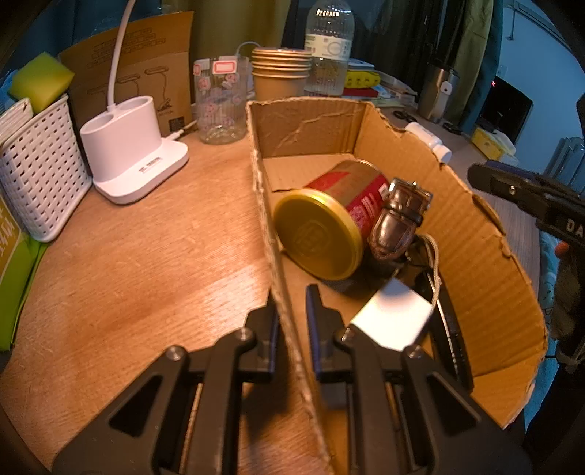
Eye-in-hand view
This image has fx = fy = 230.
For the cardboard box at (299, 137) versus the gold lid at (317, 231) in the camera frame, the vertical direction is up.
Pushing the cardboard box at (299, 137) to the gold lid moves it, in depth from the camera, closer
